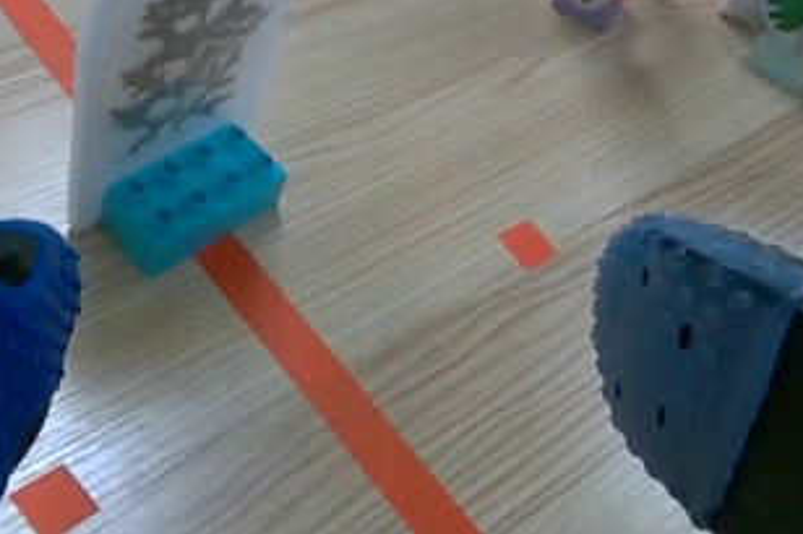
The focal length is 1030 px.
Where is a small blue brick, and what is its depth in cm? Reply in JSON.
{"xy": [215, 183], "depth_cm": 38.5}
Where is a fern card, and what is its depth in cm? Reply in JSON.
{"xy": [181, 45], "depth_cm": 34.0}
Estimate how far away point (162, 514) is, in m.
0.322
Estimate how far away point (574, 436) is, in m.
0.369
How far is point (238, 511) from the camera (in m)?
0.327
